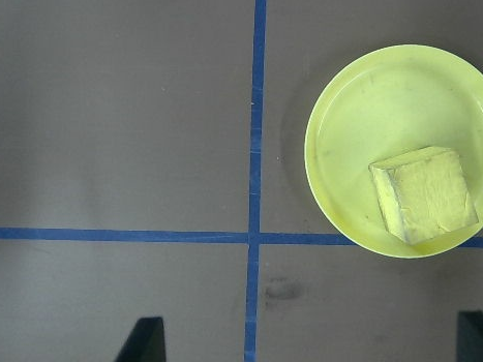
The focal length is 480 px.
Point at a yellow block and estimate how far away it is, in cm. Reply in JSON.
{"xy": [423, 192], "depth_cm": 37.1}
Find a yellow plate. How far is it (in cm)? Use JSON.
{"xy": [352, 125], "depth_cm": 42.6}
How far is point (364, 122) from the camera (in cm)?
42.7
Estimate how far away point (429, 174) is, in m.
0.371
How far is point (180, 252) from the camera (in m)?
0.423
